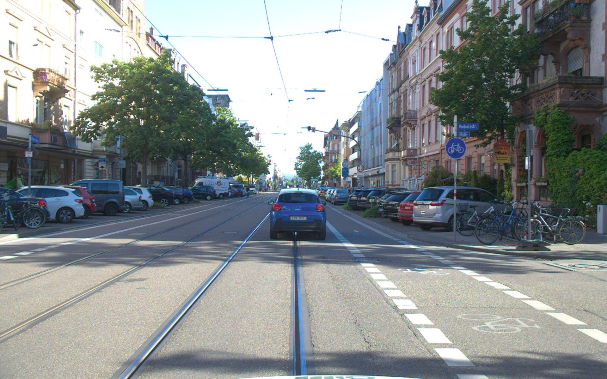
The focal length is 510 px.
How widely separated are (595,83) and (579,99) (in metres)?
0.88

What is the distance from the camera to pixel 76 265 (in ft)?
33.0

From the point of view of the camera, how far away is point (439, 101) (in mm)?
24081

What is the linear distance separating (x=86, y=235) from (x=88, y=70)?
30003mm

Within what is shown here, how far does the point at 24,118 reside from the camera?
3246cm

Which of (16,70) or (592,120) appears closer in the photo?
(592,120)

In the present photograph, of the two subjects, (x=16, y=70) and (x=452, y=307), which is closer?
(x=452, y=307)

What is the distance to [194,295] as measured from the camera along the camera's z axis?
287 inches

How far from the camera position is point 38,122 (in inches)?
1360

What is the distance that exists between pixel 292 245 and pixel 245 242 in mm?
1654

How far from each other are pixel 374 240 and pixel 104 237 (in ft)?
27.1

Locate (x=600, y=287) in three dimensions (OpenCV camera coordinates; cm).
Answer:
(474, 156, 829)

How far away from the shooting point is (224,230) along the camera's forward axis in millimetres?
18171

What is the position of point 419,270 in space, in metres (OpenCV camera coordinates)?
(2.07, 1.50, 9.57)

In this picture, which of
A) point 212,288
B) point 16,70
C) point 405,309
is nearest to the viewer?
point 405,309

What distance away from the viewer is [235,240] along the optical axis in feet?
48.3

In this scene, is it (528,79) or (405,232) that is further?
(528,79)

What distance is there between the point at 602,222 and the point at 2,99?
3121cm

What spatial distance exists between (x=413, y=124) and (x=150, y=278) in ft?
154

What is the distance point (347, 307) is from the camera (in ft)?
21.9

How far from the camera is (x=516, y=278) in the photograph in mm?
9075

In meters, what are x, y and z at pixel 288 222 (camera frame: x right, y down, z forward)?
(-0.58, 0.98, 14.59)

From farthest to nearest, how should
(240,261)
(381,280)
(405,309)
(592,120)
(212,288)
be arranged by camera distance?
(592,120), (240,261), (381,280), (212,288), (405,309)
